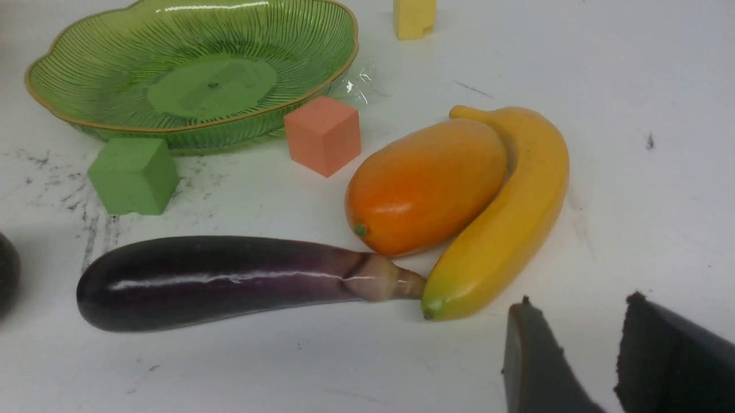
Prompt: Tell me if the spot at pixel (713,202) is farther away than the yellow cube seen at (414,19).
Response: nope

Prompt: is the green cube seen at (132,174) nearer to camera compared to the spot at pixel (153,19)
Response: yep

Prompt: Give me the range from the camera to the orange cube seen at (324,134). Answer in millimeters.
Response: About 325 mm.

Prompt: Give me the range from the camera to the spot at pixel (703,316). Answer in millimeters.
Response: Looks like 260 mm.

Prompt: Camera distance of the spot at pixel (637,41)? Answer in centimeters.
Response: Maybe 47.8 cm.

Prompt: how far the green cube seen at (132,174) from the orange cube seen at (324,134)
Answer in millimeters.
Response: Around 114 mm.

